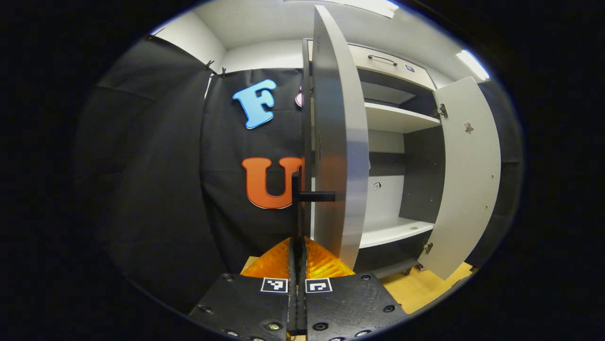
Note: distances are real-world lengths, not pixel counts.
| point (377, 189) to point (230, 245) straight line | 34.0 inches |
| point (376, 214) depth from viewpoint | 23.9 inches |
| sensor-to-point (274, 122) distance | 28.4 inches |
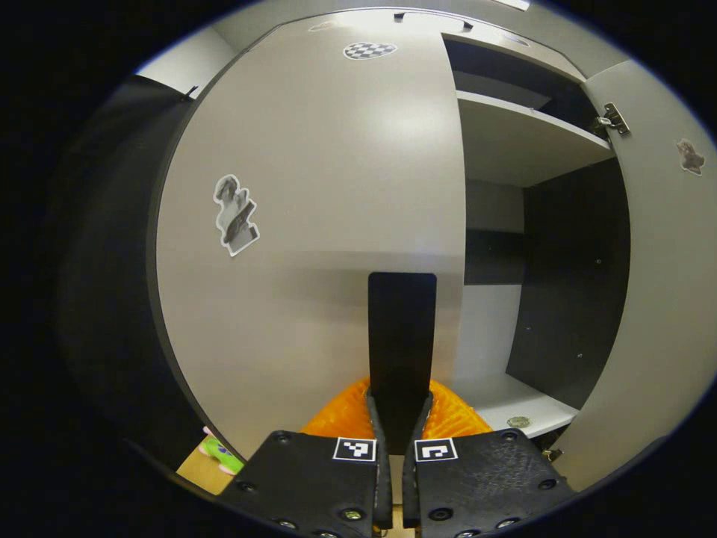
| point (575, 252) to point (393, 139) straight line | 12.6 inches |
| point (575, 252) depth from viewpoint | 9.6 inches |
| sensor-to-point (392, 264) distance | 5.8 inches |
